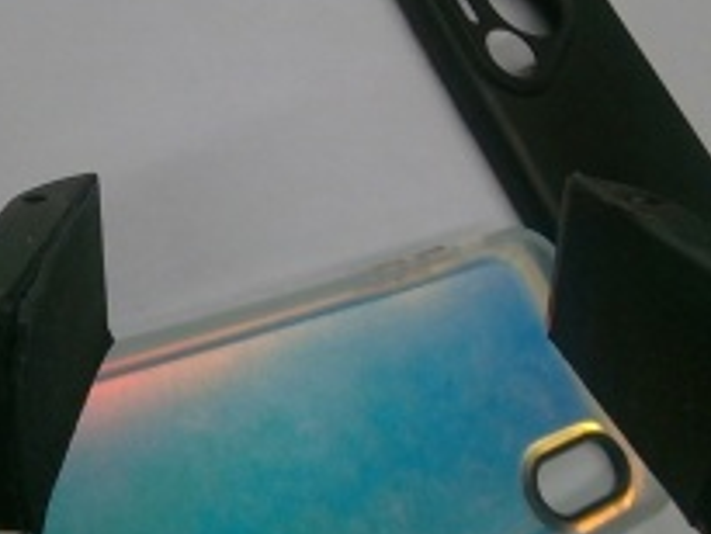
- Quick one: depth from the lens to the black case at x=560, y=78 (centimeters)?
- Roughly 23.2 centimeters.
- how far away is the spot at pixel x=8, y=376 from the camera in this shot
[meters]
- It's roughly 0.069 meters from the lens.
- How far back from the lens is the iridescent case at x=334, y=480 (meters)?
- Approximately 0.165 meters.
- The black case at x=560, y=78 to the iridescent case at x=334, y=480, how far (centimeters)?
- 13.8 centimeters or so.
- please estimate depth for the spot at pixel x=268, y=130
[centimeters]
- Its depth is about 19.1 centimeters.
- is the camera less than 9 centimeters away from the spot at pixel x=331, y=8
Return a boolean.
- False
